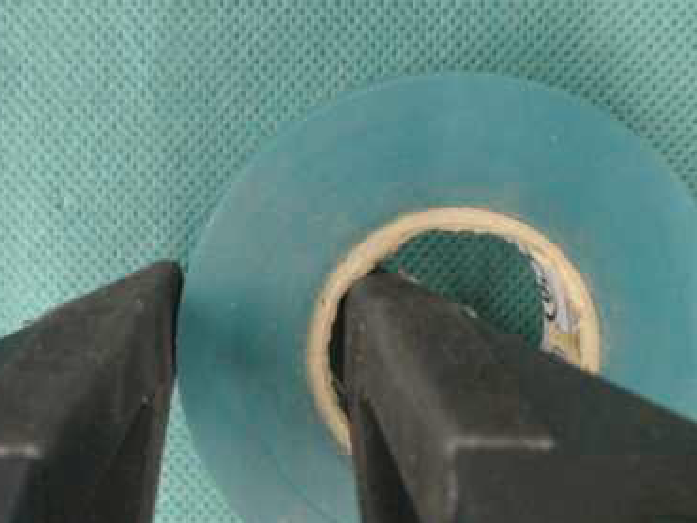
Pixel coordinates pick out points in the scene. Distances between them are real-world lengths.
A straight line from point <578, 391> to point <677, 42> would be 0.08 m long.
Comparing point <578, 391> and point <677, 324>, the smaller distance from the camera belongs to point <578, 391>.
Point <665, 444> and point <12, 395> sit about 0.05 m from each other.
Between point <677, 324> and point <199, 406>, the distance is 0.06 m.
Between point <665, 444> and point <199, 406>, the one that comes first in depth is point <665, 444>.
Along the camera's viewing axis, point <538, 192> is 0.15 m out.
